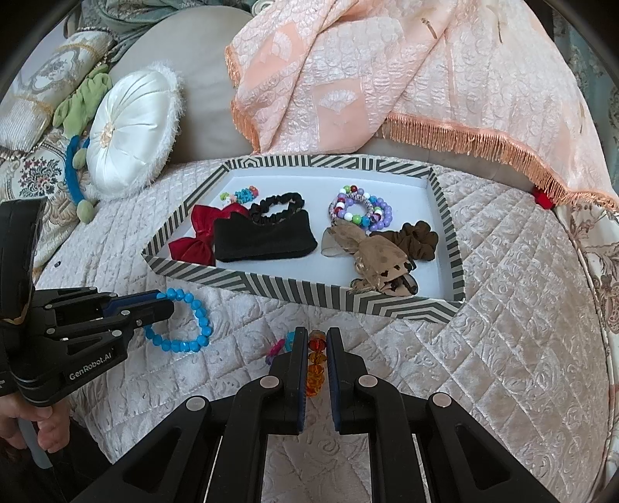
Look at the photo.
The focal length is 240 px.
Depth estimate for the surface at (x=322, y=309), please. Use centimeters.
20.4

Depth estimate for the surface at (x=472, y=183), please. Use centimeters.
32.5

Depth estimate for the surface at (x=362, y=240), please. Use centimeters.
20.2

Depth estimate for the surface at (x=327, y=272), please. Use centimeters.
22.7

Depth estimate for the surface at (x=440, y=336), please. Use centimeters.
17.4

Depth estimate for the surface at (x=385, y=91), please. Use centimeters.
28.8

